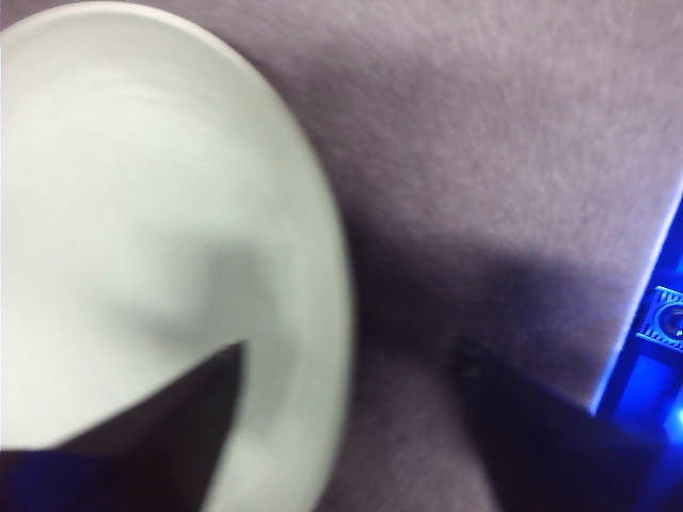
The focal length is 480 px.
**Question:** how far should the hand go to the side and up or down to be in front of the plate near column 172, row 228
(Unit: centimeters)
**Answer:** Left 6.2 cm, up 2.1 cm

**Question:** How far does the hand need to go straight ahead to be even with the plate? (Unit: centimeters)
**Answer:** 4.8 cm

